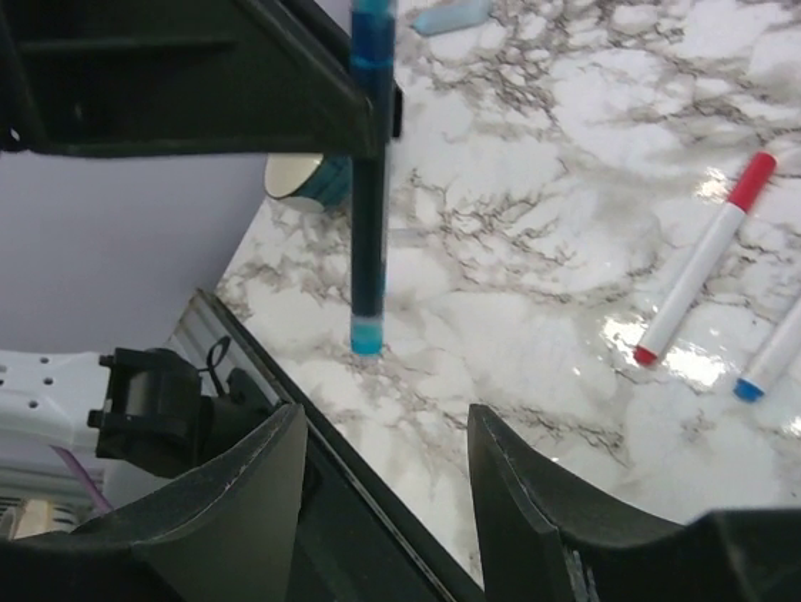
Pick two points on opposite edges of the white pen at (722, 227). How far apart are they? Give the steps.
True span: about 12.4 cm
Edges: (640, 363), (767, 154)
Span in the image = sqrt((767 - 640)^2 + (363 - 154)^2) = 245 px
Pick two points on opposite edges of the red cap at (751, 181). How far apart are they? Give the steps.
True span: about 2.9 cm
Edges: (737, 205), (769, 154)
Span in the image = sqrt((769 - 737)^2 + (205 - 154)^2) = 60 px
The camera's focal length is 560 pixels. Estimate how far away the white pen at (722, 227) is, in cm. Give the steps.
Distance from the camera = focal length * true span / span in the image = 560 * 12.4 / 245 = 28.3 cm
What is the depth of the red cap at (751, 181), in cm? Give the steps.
Distance from the camera = focal length * true span / span in the image = 560 * 2.9 / 60 = 27.1 cm
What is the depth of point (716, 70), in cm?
32.7
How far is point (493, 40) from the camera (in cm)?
47.7
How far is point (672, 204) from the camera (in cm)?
31.9
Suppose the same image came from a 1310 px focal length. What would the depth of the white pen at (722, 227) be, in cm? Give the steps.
Distance from the camera = focal length * true span / span in the image = 1310 * 12.4 / 245 = 66.3 cm
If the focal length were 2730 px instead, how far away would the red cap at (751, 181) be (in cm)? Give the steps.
Distance from the camera = focal length * true span / span in the image = 2730 * 2.9 / 60 = 131.9 cm
